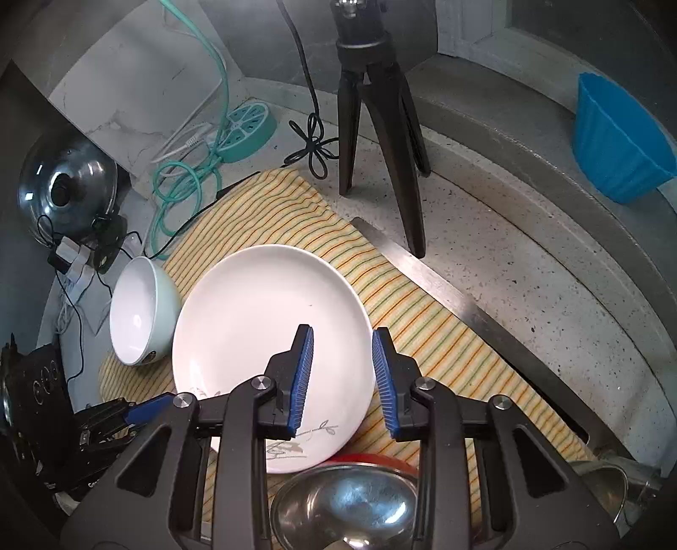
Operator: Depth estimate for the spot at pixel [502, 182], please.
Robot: 183 millimeters
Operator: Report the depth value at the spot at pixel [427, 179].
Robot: 248 millimeters
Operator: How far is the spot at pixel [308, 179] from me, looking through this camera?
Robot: 285 millimeters
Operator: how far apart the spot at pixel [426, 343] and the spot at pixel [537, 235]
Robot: 145 millimeters
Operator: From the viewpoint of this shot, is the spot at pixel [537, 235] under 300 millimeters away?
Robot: Yes
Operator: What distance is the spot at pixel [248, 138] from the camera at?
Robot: 322 millimeters
